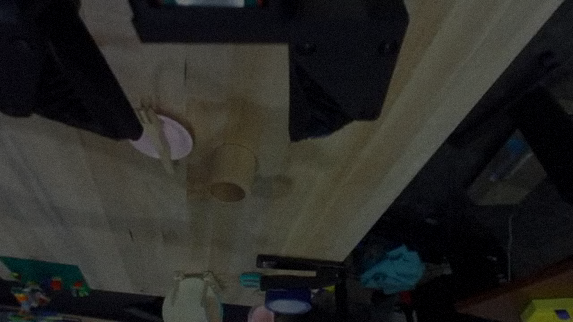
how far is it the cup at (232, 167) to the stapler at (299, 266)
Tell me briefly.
34.9 cm or so.
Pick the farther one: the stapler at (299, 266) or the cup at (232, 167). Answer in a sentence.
The stapler is more distant.
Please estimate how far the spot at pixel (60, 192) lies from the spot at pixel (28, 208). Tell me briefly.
About 9.6 cm.
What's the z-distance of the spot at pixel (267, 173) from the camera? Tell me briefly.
Somewhere near 46.8 cm.
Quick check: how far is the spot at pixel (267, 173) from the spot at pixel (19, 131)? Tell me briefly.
32.3 cm
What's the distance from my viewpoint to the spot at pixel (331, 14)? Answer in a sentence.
Its depth is about 9.4 cm.
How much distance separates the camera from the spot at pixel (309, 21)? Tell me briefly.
Approximately 9.1 cm.
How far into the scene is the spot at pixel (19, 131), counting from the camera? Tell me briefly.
Estimated at 41.7 cm.
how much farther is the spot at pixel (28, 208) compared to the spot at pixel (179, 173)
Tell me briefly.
Close to 8.2 cm.
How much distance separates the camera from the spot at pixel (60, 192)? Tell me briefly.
51.6 cm from the camera.
